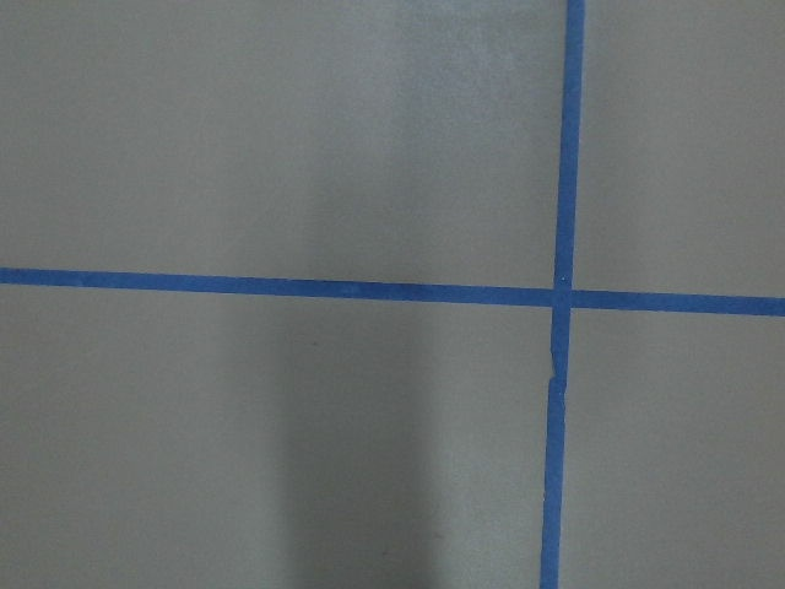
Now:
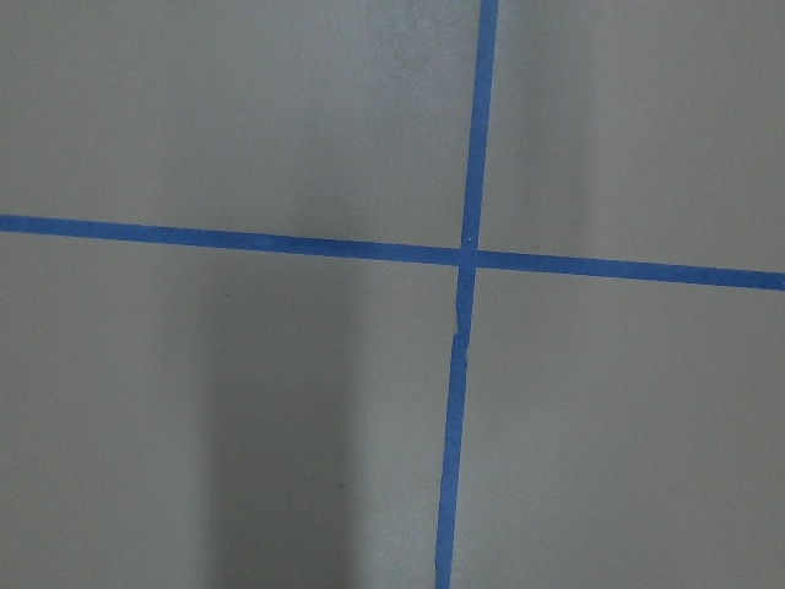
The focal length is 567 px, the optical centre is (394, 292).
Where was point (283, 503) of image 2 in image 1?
[379, 554]
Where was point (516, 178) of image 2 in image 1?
[610, 213]
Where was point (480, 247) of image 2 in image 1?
[574, 286]
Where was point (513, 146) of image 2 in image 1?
[605, 180]
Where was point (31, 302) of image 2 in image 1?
[124, 357]
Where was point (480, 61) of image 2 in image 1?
[566, 94]
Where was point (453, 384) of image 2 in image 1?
[550, 430]
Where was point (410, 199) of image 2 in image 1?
[498, 240]
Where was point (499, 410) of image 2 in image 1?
[601, 456]
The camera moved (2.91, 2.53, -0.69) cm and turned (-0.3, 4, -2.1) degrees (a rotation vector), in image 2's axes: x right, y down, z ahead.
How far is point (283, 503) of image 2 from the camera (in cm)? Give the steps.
In image 1: (379, 554)
Lens distortion: small
Without the rotation = (379, 554) rotated by (0.3, -4, 2.1) degrees = (330, 550)
Disparity in x = 330 - 283 = 47 px
Pixels from centre = 330 - 394 = -64 px
Depth = (focal length * move right - pixels from centre * move ahead) / disparity = (567 * 2.91 - (-64) * (-0.69)) / 47 = (1649.97 - 44.16) / 47 = 1605.81 / 47 = 34.2 cm
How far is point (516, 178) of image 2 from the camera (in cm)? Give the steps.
In image 1: (610, 213)
Lens distortion: small
Without the rotation = (610, 213) rotated by (0.3, -4, 2.1) degrees = (569, 219)
Disparity in x = 569 - 516 = 53 px
Pixels from centre = 569 - 394 = 175 px
Depth = (focal length * move right - pixels from centre * move ahead) / disparity = (567 * 2.91 - 175 * (-0.69)) / 53 = (1649.97 - (-120.75)) / 53 = 1770.72 / 53 = 33.4 cm
